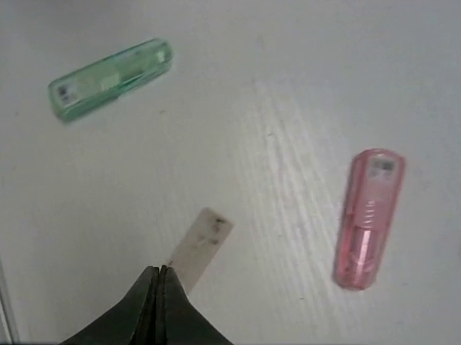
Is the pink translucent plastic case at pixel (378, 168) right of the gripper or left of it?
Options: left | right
right
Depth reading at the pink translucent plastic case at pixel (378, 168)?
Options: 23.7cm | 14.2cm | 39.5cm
23.7cm
